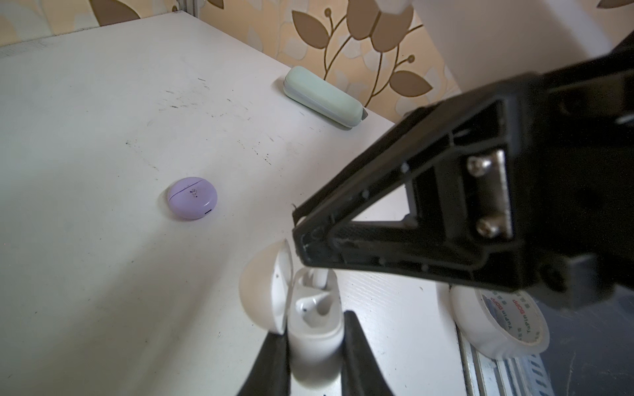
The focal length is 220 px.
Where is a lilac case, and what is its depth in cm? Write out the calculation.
Location: (192, 198)
Endpoints: (188, 177), (196, 219)
Size in the image = sqrt((196 - 188)**2 + (219 - 177)**2) = 43 px
Actual size ~ 4.9 cm
Distance from the camera = focal length * actual size / size in the image = 220 * 4.9 / 43 = 25.1 cm
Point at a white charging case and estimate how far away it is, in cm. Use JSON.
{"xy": [315, 342], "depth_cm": 7.1}
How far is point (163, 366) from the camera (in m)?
0.175
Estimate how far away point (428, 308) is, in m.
0.292
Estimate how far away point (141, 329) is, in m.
0.183
